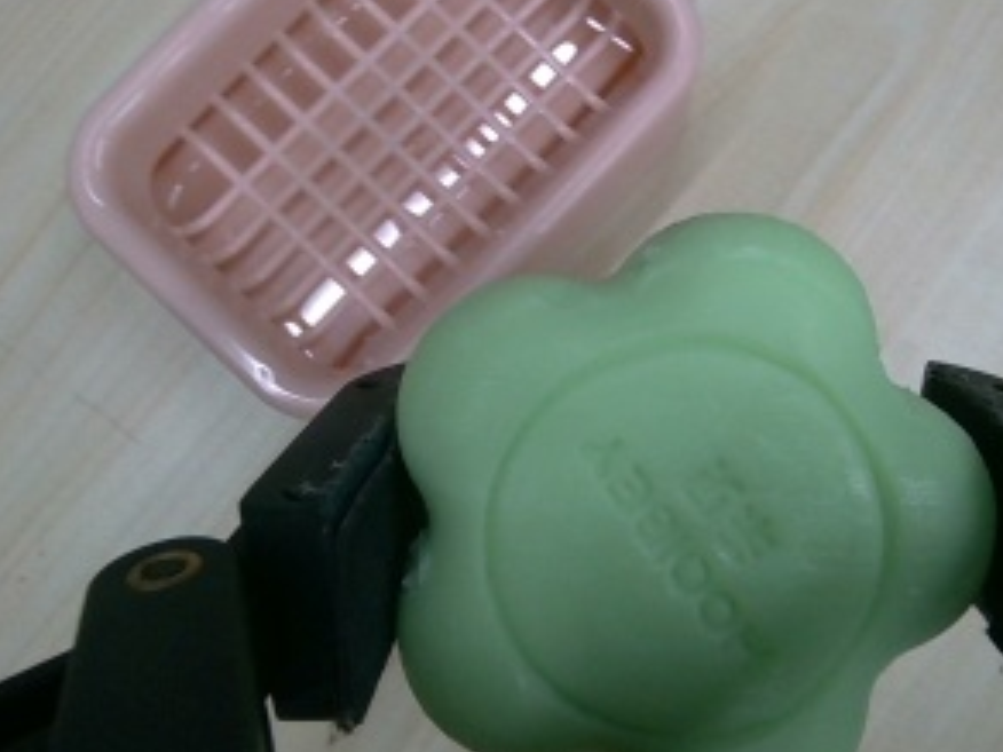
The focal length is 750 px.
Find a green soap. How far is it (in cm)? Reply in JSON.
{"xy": [716, 509], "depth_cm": 7.1}
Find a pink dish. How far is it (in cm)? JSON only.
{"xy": [400, 111], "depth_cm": 17.2}
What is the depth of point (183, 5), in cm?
18.4
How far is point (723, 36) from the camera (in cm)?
18.9
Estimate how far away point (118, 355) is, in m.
0.18
